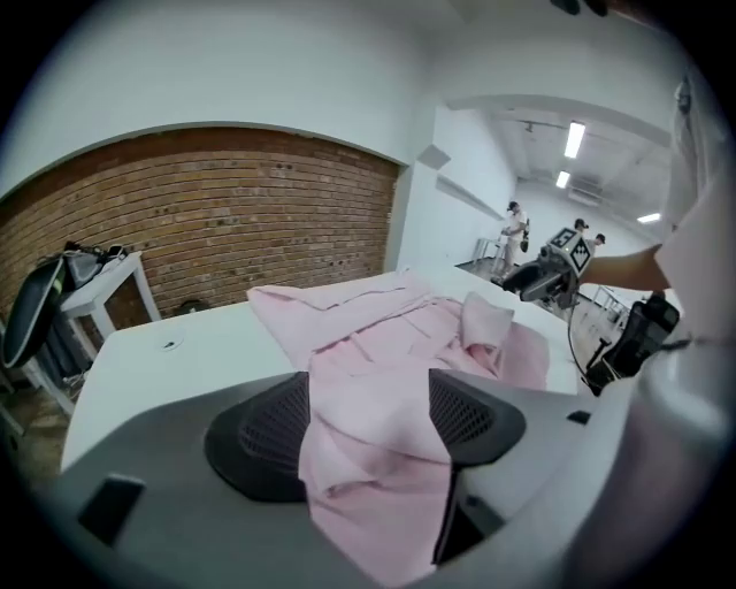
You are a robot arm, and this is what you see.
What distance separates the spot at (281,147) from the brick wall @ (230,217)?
566 millimetres

